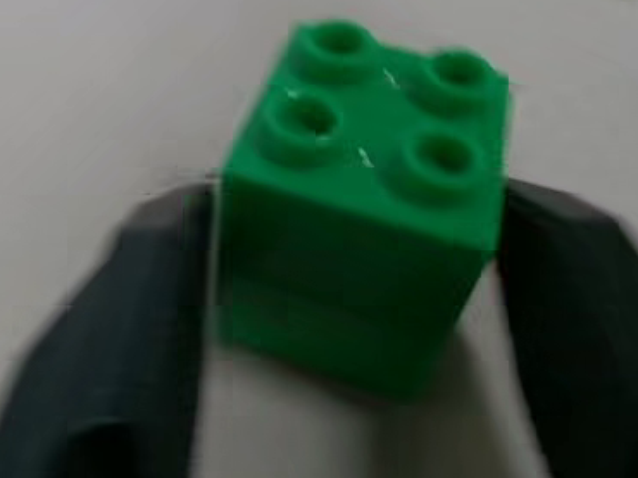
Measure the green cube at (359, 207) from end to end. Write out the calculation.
Actual size ≈ 4.7 cm
Edge pixels: (304, 365), (413, 54)
Size in pixels = sqrt((413 - 304)^2 + (365 - 54)^2) = 330 px
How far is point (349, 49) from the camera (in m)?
0.100
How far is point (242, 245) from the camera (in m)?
0.091
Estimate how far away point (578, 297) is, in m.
0.073
